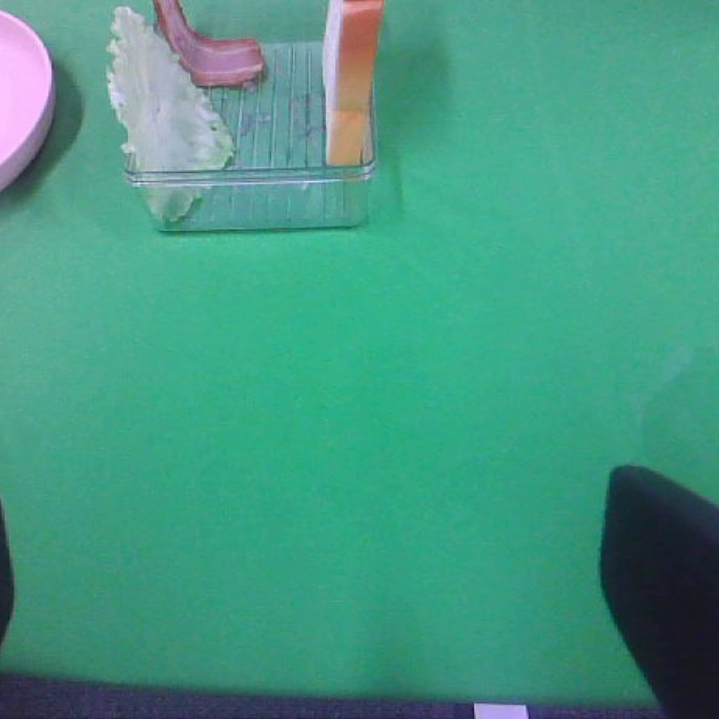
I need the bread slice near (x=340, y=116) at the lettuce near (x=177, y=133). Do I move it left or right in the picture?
Left
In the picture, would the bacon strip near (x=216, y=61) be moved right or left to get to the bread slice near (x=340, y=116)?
Right
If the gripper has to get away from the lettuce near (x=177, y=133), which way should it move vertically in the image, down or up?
Down
